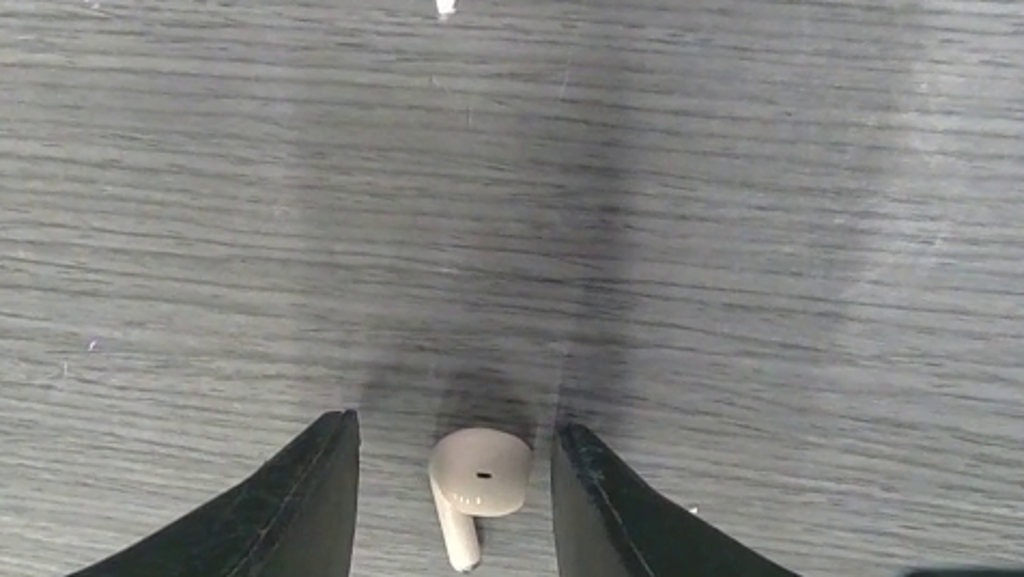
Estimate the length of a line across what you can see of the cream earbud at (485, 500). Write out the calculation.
Physical span ≈ 1.6 cm
Edge pixels: (435, 500), (523, 500)
Span in the image = 523 − 435 = 88 px
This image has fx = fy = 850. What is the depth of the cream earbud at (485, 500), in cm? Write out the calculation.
Depth = focal length × physical span ÷ span in the image = 850 × 1.6 ÷ 88 = 15.5 cm
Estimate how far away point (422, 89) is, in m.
0.131
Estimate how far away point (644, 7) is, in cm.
12.2
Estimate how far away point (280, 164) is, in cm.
13.9
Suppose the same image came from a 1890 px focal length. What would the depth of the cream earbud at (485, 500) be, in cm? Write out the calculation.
Depth = focal length × physical span ÷ span in the image = 1890 × 1.6 ÷ 88 = 34.4 cm
